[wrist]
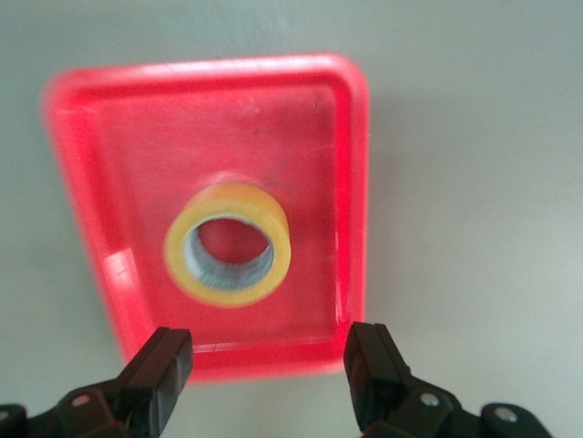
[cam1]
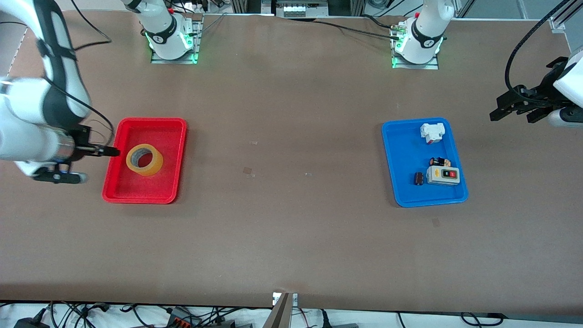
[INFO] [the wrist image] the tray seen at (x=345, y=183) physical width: 0.268 m.
